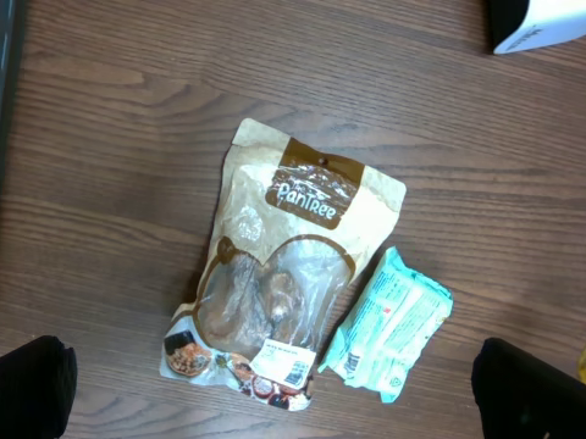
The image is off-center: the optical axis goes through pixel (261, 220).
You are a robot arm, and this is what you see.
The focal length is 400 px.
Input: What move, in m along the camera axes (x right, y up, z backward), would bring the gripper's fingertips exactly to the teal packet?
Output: (0.117, -0.049, -0.244)
